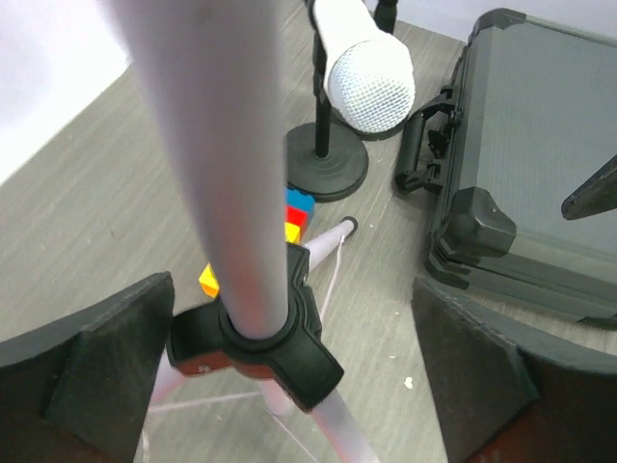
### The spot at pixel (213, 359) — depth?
5.3 inches

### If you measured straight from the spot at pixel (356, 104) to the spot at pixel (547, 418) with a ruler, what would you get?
7.2 inches

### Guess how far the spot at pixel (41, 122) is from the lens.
20.6 inches

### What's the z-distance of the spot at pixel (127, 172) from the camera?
19.6 inches

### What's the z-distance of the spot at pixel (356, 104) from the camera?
8.8 inches

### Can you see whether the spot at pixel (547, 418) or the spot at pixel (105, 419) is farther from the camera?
the spot at pixel (105, 419)

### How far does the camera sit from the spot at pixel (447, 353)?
4.6 inches

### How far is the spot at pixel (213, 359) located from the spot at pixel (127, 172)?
16.7 inches

